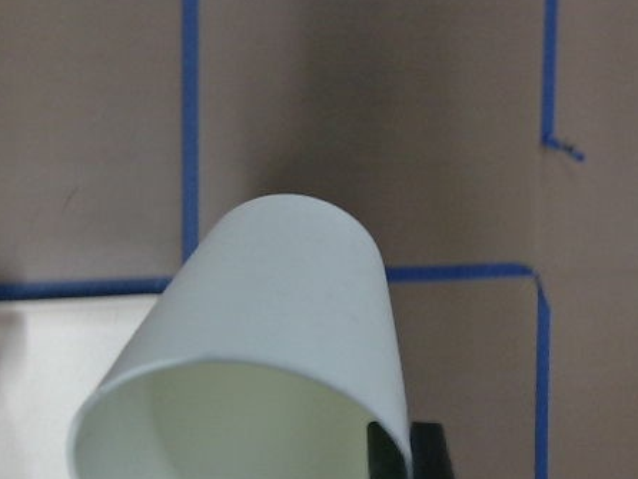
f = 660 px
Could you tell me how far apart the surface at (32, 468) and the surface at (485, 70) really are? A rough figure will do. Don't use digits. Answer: Three hundred seventy-eight millimetres
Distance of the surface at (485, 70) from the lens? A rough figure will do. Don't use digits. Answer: Four hundred thirty-five millimetres
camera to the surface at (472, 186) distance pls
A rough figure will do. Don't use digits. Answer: Four hundred forty-six millimetres
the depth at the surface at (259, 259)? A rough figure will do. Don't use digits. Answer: One hundred fifty-two millimetres
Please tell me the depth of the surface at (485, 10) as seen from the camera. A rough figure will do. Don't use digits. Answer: Four hundred thirty-two millimetres
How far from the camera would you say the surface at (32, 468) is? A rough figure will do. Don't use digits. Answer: Four hundred eleven millimetres
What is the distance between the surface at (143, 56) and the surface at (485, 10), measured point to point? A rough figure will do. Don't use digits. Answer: Two hundred twenty-two millimetres
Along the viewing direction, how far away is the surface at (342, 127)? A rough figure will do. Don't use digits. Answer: Four hundred twenty-eight millimetres
